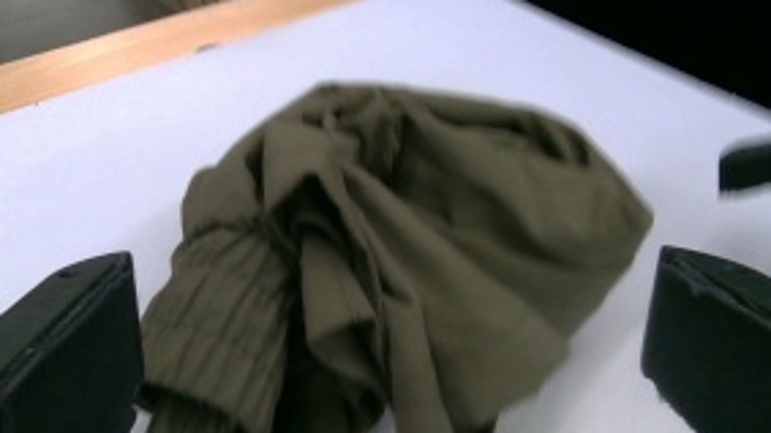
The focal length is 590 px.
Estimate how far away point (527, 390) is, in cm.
16.1
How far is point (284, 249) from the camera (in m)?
0.17
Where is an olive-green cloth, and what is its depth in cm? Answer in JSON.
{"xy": [415, 224], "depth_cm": 17.0}
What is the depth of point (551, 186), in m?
0.21
